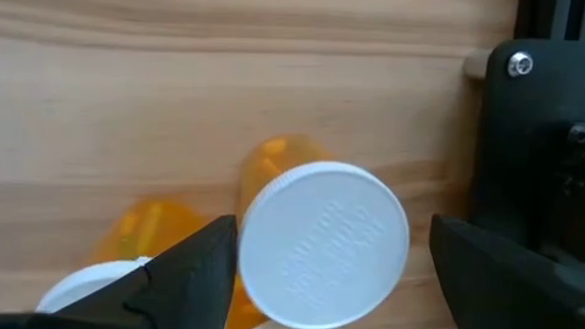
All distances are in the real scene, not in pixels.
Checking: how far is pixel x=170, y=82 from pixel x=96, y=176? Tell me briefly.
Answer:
About 46 mm, straight-line.
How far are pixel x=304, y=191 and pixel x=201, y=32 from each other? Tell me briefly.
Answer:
Around 79 mm.
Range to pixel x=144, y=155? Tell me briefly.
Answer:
About 154 mm.
